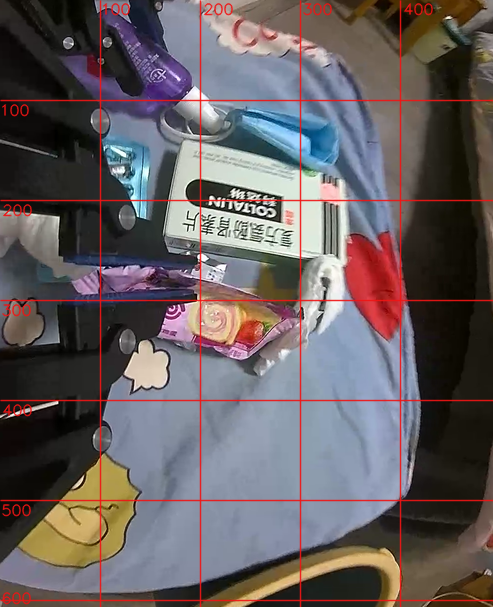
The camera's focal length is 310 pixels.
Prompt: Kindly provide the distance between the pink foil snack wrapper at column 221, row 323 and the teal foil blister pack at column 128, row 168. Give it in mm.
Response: About 115 millimetres

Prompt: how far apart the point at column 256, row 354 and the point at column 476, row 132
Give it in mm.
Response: About 945 millimetres

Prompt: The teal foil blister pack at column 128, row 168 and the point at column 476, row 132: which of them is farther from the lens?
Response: The point at column 476, row 132

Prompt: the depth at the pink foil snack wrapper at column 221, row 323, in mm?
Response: About 162 millimetres

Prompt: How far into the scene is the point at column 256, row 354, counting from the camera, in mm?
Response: About 198 millimetres

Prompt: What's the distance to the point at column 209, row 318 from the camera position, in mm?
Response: About 161 millimetres

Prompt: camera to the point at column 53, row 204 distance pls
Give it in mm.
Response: About 53 millimetres

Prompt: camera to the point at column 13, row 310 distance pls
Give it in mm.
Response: About 142 millimetres

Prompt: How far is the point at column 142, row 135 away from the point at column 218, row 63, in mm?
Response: About 110 millimetres

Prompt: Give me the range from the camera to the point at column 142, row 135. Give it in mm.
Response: About 185 millimetres

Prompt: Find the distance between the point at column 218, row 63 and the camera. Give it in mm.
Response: About 212 millimetres

